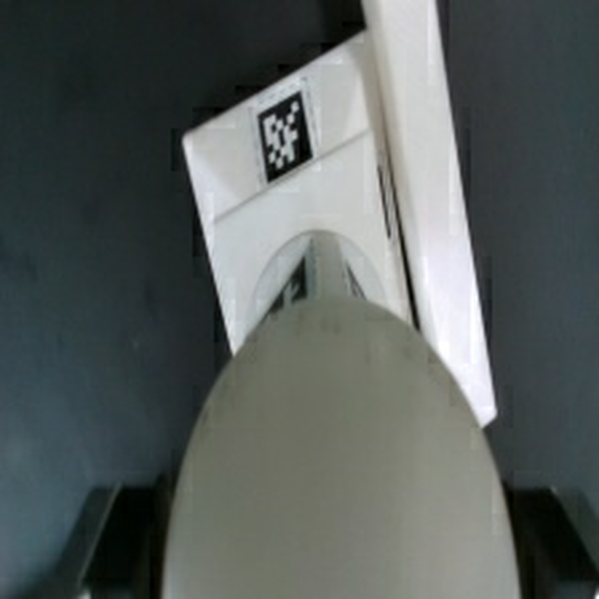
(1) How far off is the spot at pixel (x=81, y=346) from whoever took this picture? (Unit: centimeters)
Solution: Close to 20.8 cm.
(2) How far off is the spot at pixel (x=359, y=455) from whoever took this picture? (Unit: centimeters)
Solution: Close to 6.4 cm.
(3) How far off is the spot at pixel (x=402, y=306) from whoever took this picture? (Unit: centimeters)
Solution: Close to 20.3 cm.
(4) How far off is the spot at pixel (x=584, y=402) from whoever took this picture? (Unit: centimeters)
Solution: Close to 23.1 cm.
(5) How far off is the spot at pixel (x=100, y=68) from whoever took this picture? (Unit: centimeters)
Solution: Close to 18.7 cm.
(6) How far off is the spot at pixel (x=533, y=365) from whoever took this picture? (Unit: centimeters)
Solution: Close to 22.6 cm.
